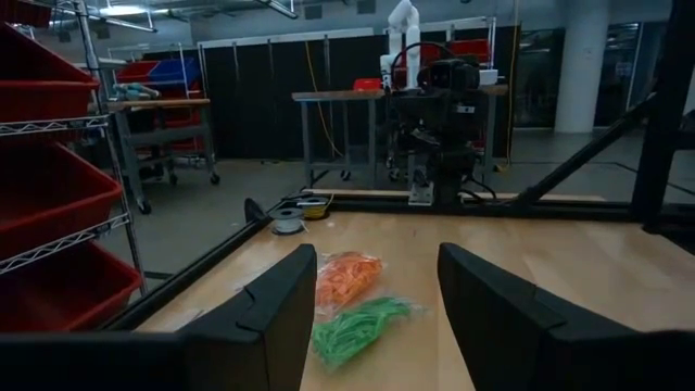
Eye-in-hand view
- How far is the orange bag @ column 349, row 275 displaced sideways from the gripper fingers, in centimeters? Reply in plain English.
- For the fingers to line up with the orange bag @ column 349, row 275, the hand should shift 1.3 centimeters left.
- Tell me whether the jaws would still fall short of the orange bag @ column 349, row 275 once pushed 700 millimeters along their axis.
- no
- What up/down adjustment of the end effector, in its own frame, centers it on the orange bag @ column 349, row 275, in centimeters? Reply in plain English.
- In the end effector's frame, the vertical correction needed to align with the orange bag @ column 349, row 275 is 19.8 centimeters down.
